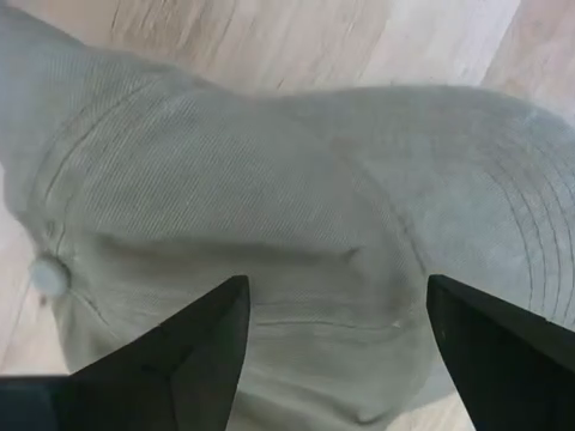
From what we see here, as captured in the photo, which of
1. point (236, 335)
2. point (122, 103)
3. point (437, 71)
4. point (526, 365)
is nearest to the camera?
point (526, 365)

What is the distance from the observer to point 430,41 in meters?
0.143

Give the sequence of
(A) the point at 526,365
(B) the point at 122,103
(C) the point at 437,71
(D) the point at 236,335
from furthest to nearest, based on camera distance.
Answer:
(C) the point at 437,71
(B) the point at 122,103
(D) the point at 236,335
(A) the point at 526,365

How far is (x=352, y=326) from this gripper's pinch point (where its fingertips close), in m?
0.033

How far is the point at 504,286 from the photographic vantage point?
0.478 ft

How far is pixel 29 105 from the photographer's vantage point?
0.407ft

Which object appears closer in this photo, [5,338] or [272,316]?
[272,316]

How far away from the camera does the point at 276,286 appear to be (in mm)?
132

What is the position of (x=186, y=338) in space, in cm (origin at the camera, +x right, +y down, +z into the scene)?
(-1.8, 2.2, 7.1)

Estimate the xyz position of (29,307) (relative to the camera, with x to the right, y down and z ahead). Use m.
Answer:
(-0.105, 0.037, 0.159)

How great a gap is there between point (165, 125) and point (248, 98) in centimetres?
3.4

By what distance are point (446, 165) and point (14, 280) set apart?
17.4cm

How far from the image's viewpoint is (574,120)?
0.151 meters

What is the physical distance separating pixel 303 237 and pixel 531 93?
0.350 ft

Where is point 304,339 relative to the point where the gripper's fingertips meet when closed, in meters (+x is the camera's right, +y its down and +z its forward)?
(-0.007, 0.023, 0.024)

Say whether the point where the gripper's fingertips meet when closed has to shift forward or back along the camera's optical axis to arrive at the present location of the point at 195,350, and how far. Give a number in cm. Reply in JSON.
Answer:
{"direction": "back", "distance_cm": 4.0}

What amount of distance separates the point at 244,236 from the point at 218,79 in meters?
0.060

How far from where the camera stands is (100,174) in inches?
4.86

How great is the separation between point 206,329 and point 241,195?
6.1 cm

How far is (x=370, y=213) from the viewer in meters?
0.137

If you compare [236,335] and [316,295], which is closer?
[236,335]

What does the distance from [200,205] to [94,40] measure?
73mm

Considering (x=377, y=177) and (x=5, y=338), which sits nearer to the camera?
(x=377, y=177)

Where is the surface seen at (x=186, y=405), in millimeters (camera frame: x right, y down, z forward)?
(-17, 32, 66)

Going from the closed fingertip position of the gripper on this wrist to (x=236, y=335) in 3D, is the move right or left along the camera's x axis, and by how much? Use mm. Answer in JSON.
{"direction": "left", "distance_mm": 25}

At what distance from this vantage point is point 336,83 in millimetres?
145

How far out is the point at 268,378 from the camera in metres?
0.135
